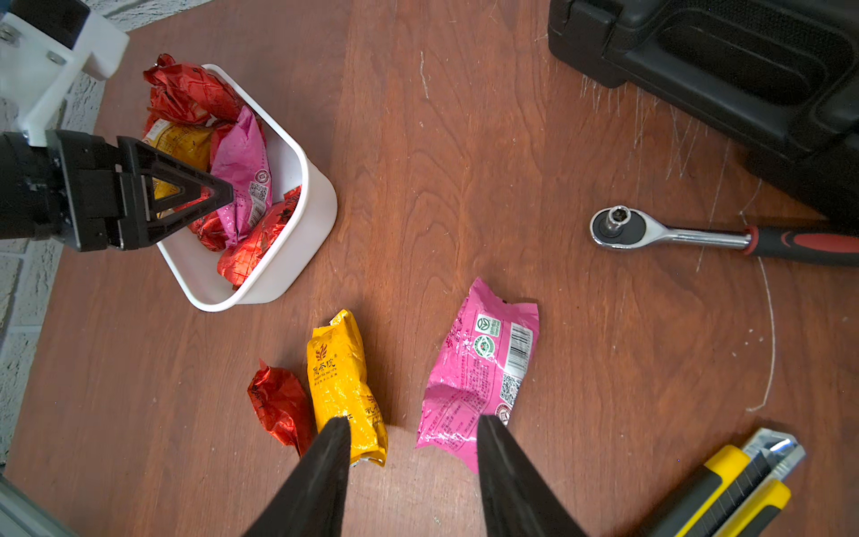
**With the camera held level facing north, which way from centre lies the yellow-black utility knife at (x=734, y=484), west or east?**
east

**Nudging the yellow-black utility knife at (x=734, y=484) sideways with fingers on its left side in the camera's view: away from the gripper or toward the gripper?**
away from the gripper

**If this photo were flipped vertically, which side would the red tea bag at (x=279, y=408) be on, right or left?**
left

